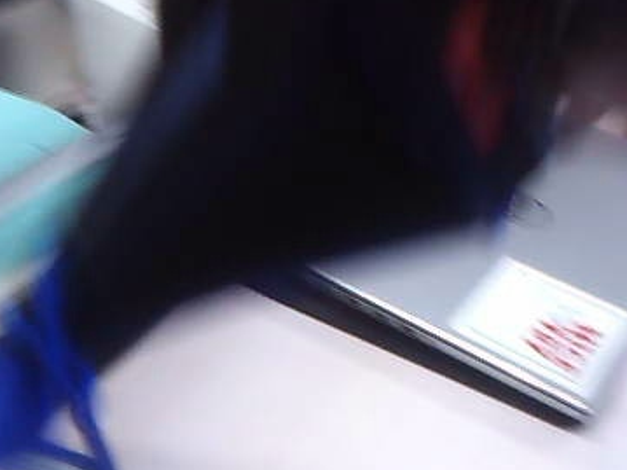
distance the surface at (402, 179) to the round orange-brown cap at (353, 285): Not in frame.
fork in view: No.
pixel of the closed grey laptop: (545, 269)
